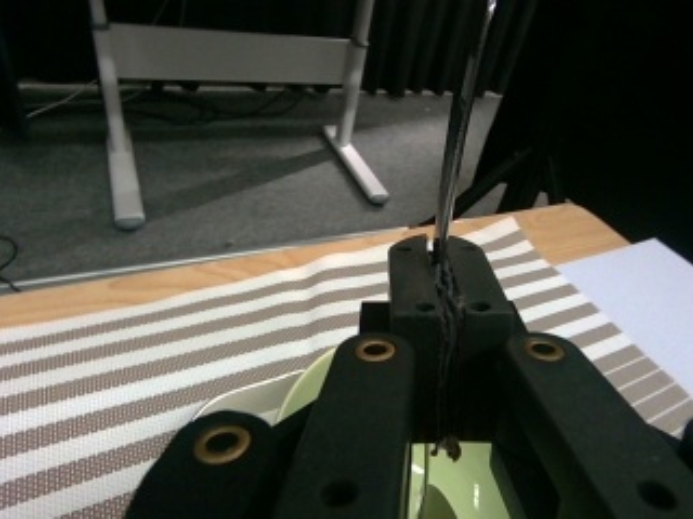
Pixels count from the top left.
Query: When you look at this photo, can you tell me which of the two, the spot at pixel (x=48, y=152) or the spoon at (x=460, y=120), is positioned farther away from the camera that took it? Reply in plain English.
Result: The spot at pixel (x=48, y=152) is farther.
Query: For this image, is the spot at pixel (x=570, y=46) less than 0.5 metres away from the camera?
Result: No.
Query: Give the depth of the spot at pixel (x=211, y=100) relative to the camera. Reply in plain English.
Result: Around 1.89 metres.
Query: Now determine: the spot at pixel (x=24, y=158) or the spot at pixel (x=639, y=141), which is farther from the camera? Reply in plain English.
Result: the spot at pixel (x=24, y=158)
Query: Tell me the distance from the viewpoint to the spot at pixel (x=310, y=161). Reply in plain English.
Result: That's 1.67 metres.
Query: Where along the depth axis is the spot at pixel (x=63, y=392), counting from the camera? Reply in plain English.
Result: 0.24 metres or so.
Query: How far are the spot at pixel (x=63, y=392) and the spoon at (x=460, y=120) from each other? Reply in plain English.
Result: Somewhere around 0.24 metres.
